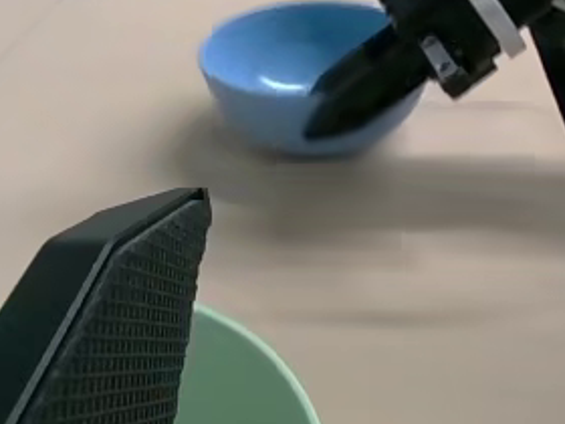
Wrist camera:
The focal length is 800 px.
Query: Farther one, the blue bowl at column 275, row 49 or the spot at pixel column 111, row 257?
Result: The blue bowl at column 275, row 49
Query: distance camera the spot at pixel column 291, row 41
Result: Approx. 19 inches
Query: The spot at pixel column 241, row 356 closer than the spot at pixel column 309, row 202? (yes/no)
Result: Yes
